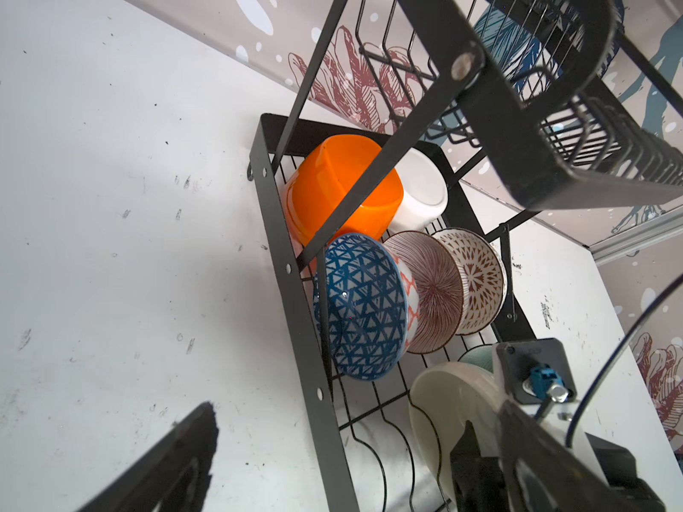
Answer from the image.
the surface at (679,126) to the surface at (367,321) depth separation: 23 centimeters.
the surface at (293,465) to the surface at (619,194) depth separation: 12 centimeters.
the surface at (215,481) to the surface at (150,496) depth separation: 15 centimeters.
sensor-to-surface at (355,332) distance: 25 centimeters.
